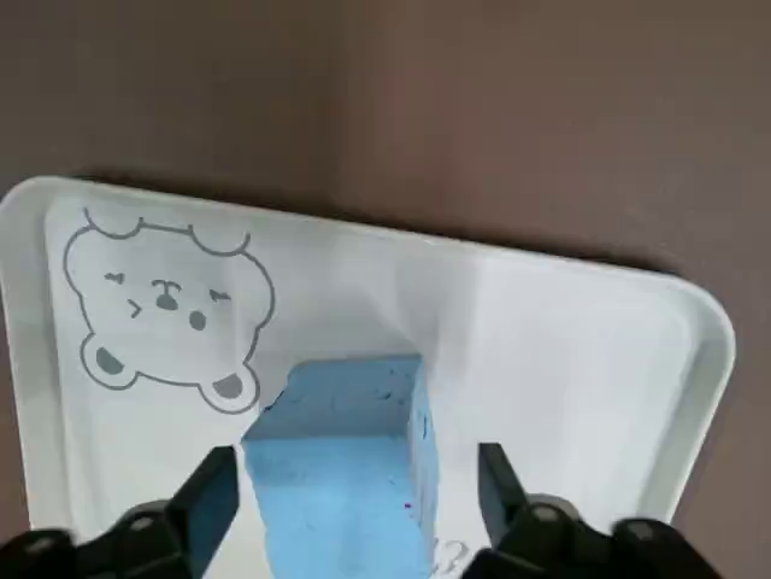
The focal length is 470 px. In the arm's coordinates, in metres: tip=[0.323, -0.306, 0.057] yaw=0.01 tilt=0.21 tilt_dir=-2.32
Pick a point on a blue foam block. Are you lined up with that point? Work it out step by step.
Blue foam block: at (343, 454)
Spot straight below the gripper: (361, 455)
Offset right in the image ≈ -0.003 m
Offset up in the image ≈ 0.007 m
Image right, in the arm's axes = (cos(yaw), sin(yaw)) = (cos(0.01), sin(0.01)) = (1.000, 0.010)
Image up, in the arm's axes = (-sin(yaw), cos(yaw)) = (-0.010, 1.000)
Move = offset right · image right + offset up · image up = -0.003 · (1.000, 0.010) + 0.007 · (-0.010, 1.000) = (-0.003, 0.007) m
New position = tip + move = (0.323, -0.306) + (-0.003, 0.007) = (0.320, -0.299) m
Distance to move = √((-0.003)² + 0.007²) = 0.008 m
Lined up (within 0.02 m)? 0.008 < 0.02, so yes
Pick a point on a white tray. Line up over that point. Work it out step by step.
White tray: at (568, 351)
Spot straight below the gripper: (361, 455)
Offset right in the image ≈ 0.076 m
Offset up in the image ≈ 0.018 m
Image right, in the arm's axes = (cos(yaw), sin(yaw)) = (cos(0.01), sin(0.01)) = (1.000, 0.010)
Image up, in the arm's axes = (-sin(yaw), cos(yaw)) = (-0.010, 1.000)
Move = offset right · image right + offset up · image up = 0.076 · (1.000, 0.010) + 0.018 · (-0.010, 1.000) = (0.076, 0.019) m
New position = tip + move = (0.323, -0.306) + (0.076, 0.019) = (0.399, -0.287) m
Distance to move = √(0.076² + 0.019²) = 0.078 m
Already lined up (within 0.02 m)? 0.078 ≥ 0.02, so no
